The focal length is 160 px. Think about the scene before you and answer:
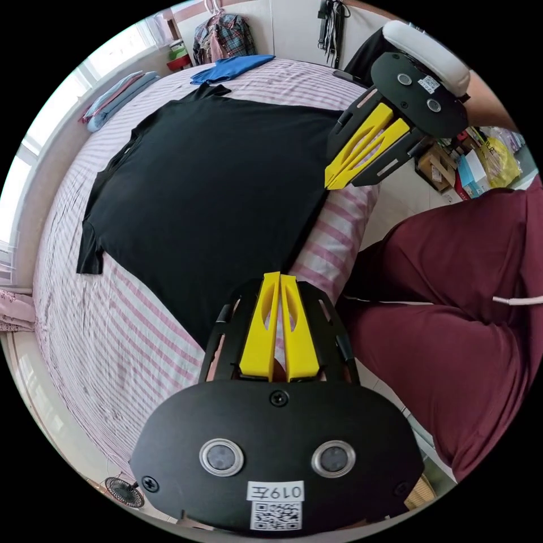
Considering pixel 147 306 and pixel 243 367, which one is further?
pixel 147 306

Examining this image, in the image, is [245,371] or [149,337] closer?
[245,371]

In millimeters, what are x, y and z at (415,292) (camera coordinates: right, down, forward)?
(270, 32, 230)

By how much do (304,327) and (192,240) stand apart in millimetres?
221

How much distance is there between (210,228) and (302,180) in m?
0.161

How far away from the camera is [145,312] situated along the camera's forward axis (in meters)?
0.233

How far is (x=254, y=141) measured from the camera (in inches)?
9.36

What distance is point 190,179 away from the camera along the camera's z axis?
0.778 ft

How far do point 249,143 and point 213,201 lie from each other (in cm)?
13.8

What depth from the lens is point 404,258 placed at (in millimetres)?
244

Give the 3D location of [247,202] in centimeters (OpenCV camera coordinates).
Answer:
(-4.0, -11.0, 22.5)

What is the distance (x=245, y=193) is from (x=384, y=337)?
0.334 metres

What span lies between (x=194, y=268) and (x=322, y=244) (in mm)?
192

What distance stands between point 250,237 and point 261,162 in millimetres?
139

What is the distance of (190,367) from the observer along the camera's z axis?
8.74 inches

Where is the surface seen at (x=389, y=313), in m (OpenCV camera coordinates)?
(0.219, 0.071, 0.247)

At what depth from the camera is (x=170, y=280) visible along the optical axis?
0.740ft

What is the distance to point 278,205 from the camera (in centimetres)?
22.0

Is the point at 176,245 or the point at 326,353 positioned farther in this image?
the point at 176,245

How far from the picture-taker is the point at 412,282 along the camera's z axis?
232 millimetres

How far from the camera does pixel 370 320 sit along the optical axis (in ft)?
0.917
